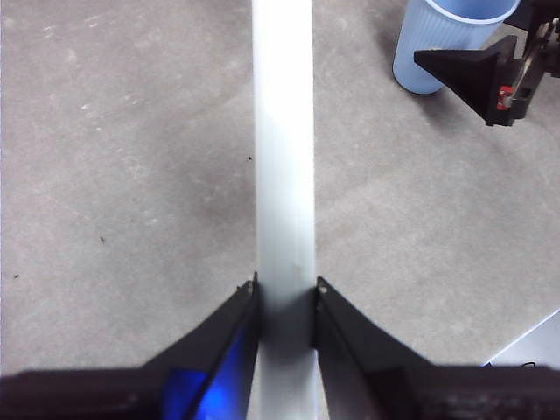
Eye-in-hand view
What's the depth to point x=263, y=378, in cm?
The camera is 12.0 cm from point x=263, y=378.

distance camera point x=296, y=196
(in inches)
4.6 in from the camera.

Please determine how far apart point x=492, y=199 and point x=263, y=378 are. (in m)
0.323 m or so.

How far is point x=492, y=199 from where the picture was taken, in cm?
Maybe 36.9 cm.

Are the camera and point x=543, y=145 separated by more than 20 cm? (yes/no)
yes

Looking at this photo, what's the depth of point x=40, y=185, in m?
Looks like 0.356 m.

